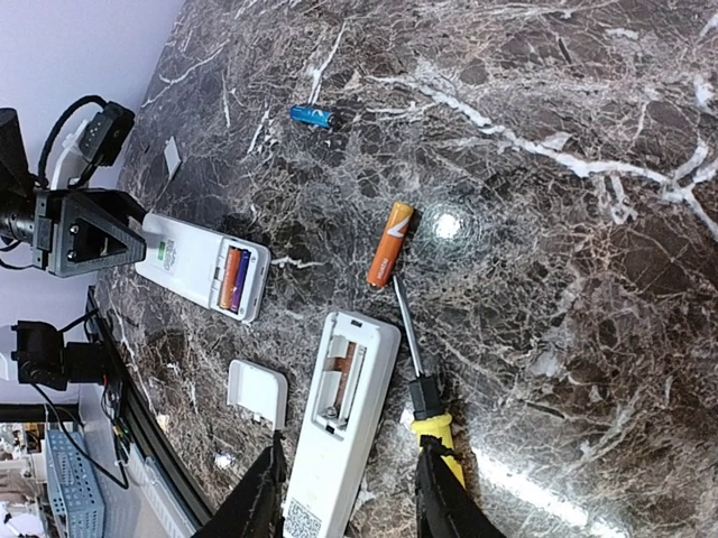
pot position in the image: No pot in view.
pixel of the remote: (185, 260)
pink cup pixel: Not in view.
